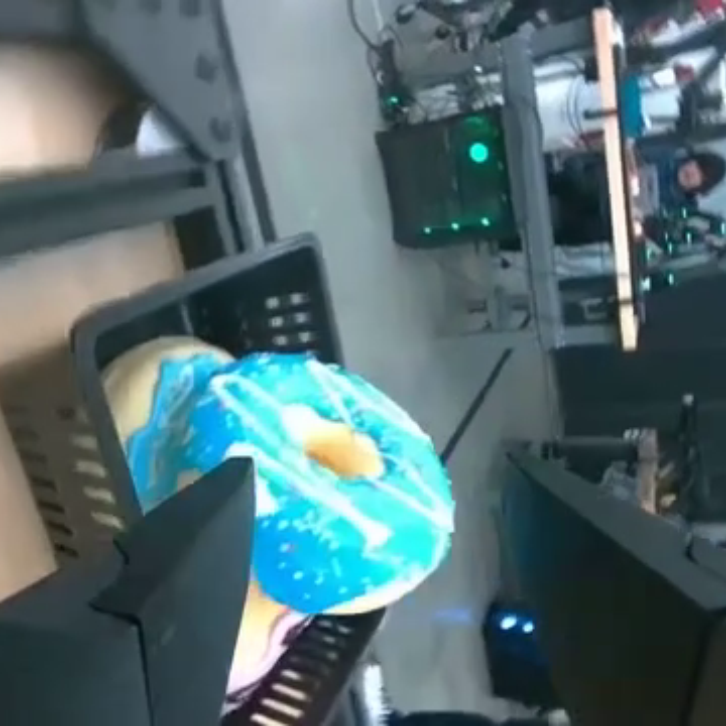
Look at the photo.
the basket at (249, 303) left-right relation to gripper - left
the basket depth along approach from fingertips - 13 centimetres
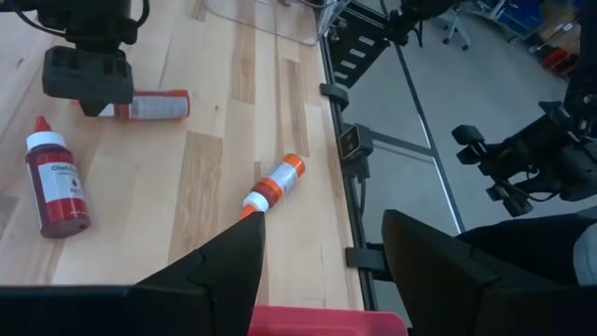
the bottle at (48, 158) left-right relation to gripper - left
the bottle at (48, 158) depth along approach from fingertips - 16 centimetres
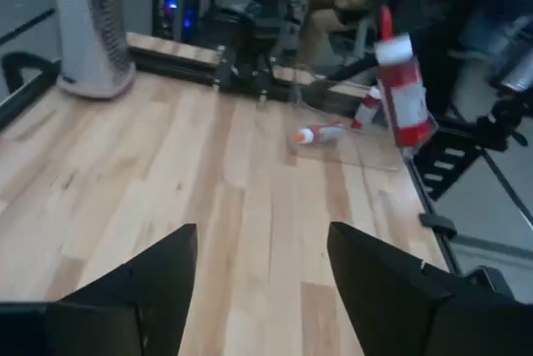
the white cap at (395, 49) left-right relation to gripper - right
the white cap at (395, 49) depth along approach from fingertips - 20 centimetres
